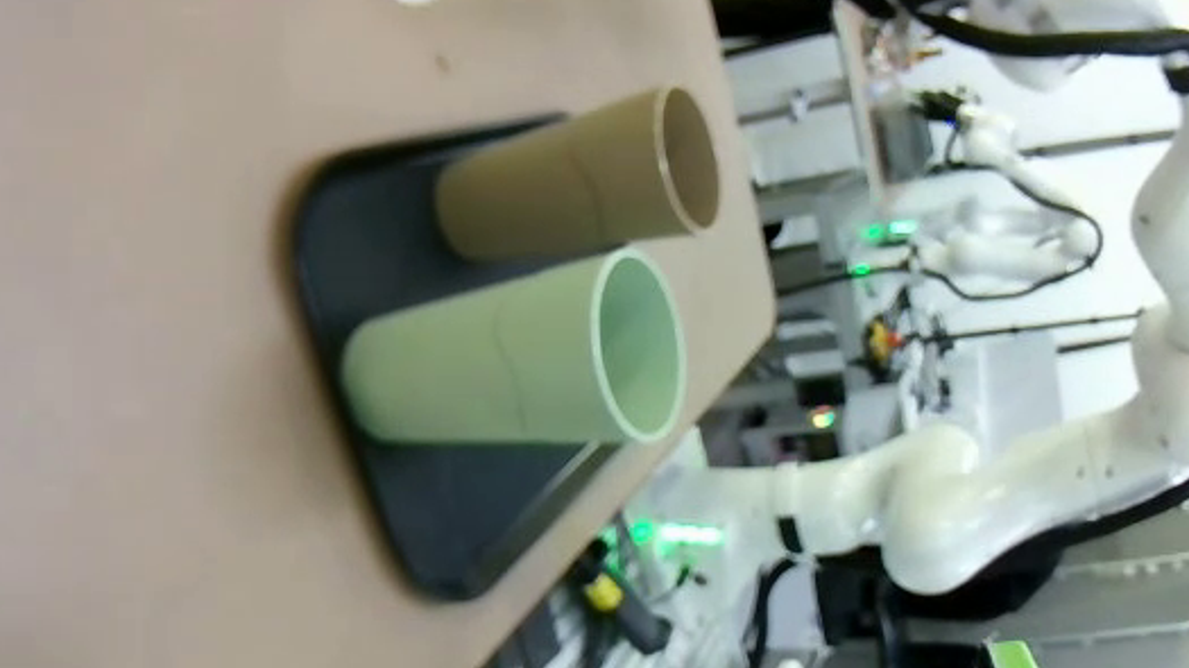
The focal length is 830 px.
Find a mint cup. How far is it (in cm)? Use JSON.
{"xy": [565, 354], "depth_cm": 33.0}
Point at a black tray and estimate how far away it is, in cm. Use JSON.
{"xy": [465, 510], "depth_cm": 48.3}
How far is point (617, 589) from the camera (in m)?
0.838
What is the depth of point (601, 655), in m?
0.869
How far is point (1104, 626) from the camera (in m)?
3.564
